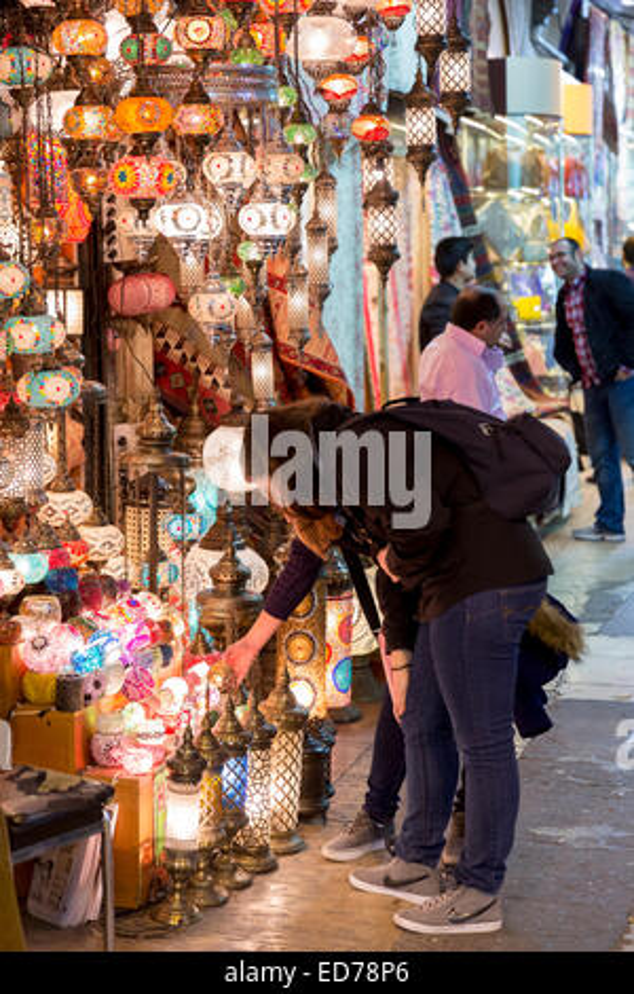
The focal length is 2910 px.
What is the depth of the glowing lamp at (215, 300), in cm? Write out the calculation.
Edge pixels: (212, 278), (212, 328)
True span ≈ 15.8 cm
Span in pixels = 328 − 278 = 50 px
Distance from the camera = focal length × true span / span in pixels = 2910 × 15.8 / 50 = 919.6 cm
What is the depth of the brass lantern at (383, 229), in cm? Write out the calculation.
Edge pixels: (382, 177), (384, 281)
True span ≈ 39.3 cm
Span in pixels = √((384 − 382)² + (281 − 177)²) = 104 px
Distance from the camera = focal length × true span / span in pixels = 2910 × 39.3 / 104 = 1099.6 cm
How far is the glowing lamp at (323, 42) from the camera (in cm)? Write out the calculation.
Edge pixels: (290, 47), (355, 47)
True span ≈ 22.2 cm
Span in pixels = 355 − 290 = 65 px
Distance from the camera = focal length × true span / span in pixels = 2910 × 22.2 / 65 = 993.9 cm
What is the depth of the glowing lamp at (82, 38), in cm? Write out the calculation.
Edge pixels: (50, 38), (107, 38)
True span ≈ 16.8 cm
Span in pixels = 107 − 50 = 57 px
Distance from the camera = focal length × true span / span in pixels = 2910 × 16.8 / 57 = 857.7 cm
